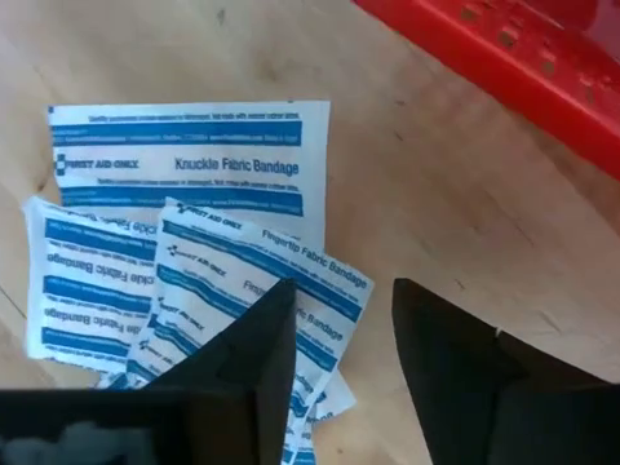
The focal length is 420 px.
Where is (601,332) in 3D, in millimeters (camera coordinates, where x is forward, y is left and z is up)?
(102, -72, -25)

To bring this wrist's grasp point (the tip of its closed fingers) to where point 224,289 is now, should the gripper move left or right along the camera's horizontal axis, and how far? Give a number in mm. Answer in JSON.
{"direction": "left", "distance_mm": 37}

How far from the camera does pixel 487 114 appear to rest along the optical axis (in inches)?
3.85

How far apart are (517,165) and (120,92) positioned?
0.366 feet

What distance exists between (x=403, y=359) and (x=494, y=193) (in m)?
0.046

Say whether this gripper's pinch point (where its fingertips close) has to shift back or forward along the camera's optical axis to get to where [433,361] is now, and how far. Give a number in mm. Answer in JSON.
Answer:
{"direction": "back", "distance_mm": 26}

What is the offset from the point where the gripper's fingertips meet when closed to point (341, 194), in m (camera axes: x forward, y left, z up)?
(0.003, 0.003, 0.029)

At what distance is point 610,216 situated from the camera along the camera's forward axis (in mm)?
95

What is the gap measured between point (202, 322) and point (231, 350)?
2.60 inches

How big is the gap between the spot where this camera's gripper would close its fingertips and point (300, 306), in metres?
0.019

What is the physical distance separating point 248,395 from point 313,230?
0.064 metres

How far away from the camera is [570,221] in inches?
3.85

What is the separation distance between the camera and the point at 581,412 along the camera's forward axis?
45 millimetres

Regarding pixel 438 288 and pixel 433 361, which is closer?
pixel 433 361

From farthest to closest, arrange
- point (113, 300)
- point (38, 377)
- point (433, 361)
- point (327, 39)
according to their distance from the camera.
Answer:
point (38, 377) → point (113, 300) → point (327, 39) → point (433, 361)

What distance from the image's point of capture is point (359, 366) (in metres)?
0.123

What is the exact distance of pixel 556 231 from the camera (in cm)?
9.9

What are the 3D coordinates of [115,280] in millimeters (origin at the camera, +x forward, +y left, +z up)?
(134, 62, -15)

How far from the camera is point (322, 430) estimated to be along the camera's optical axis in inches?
5.20

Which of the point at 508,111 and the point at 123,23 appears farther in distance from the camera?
the point at 123,23

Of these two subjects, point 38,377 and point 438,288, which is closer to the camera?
point 438,288

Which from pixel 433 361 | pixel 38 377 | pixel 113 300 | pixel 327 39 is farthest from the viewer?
pixel 38 377

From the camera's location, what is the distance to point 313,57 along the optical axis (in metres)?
0.106

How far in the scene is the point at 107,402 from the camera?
34 mm

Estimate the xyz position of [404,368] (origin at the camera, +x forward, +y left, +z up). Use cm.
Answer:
(10.1, -2.3, -3.3)

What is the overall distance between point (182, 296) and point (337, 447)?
2.68 inches

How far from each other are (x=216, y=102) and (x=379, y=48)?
0.045 metres
